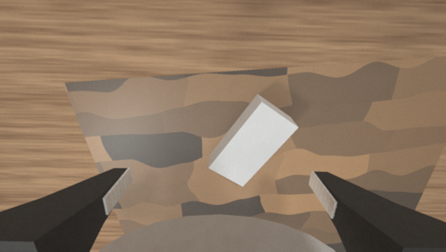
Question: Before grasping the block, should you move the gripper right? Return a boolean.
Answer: true

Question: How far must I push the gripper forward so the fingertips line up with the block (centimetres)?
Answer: 5.7 cm

